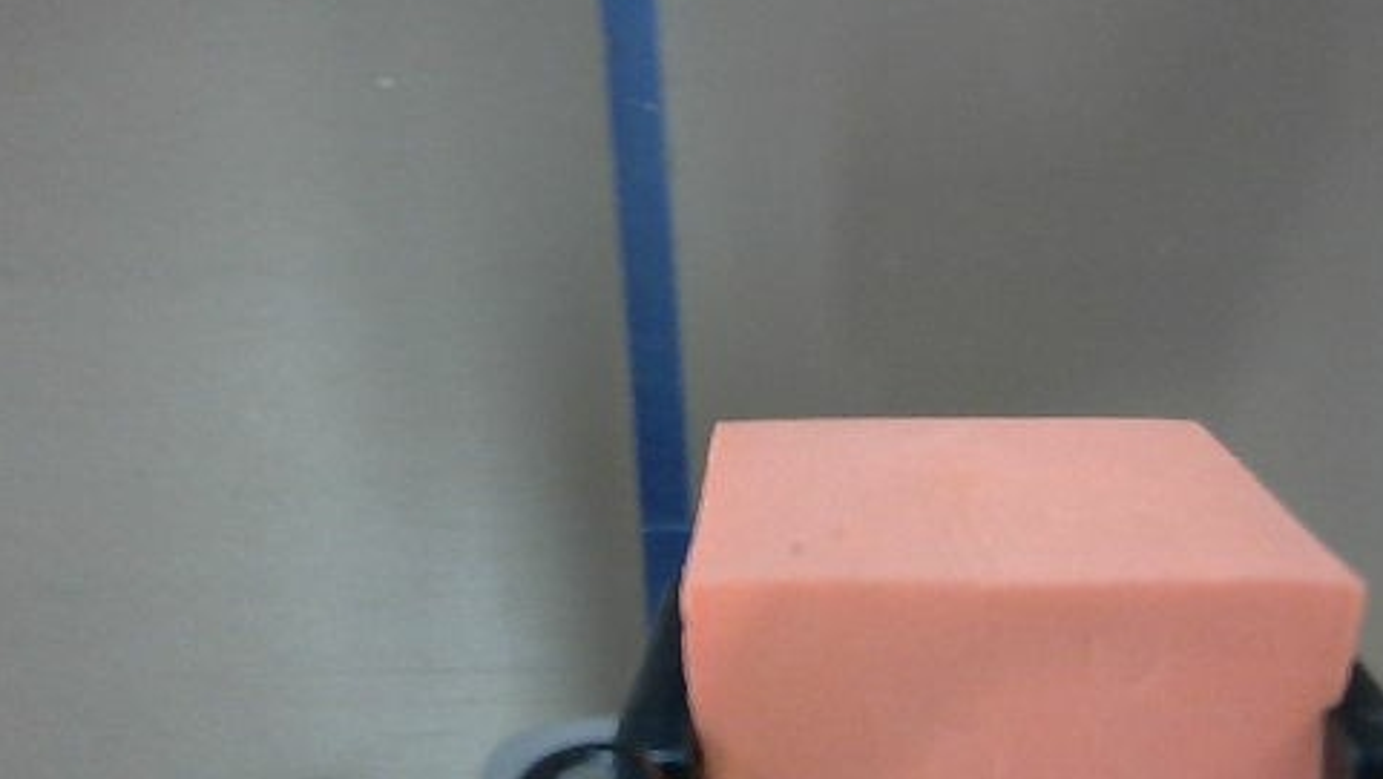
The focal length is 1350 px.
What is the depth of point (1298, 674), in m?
0.119
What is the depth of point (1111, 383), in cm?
25.3
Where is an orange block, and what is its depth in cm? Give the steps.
Location: (1016, 668)
Endpoints: (694, 715), (1321, 715)
Size in pixels = 1321 - 694 = 627 px
Actual size ≈ 5.6 cm
Depth = focal length × actual size / size in pixels = 1350 × 5.6 / 627 = 12.1 cm
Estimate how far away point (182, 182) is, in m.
0.240
